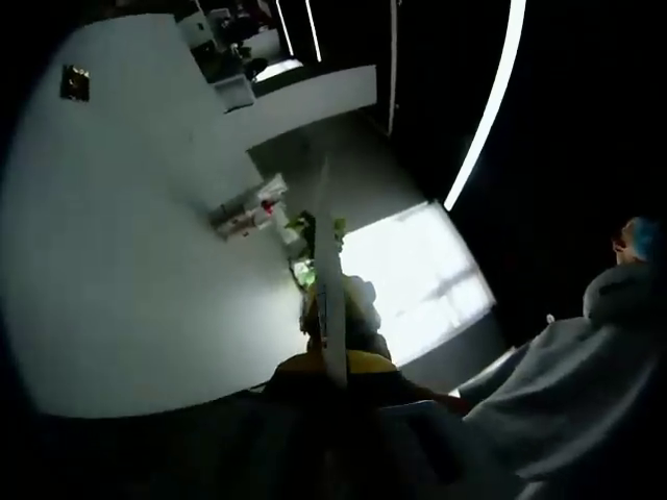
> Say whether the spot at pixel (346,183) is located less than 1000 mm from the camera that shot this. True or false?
false
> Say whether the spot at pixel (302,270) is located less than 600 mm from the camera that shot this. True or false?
false
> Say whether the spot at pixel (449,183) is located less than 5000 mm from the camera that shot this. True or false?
true
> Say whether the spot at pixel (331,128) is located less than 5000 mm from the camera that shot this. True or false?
true
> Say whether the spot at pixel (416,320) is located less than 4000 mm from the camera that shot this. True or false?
true
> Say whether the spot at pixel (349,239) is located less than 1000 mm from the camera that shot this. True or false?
false
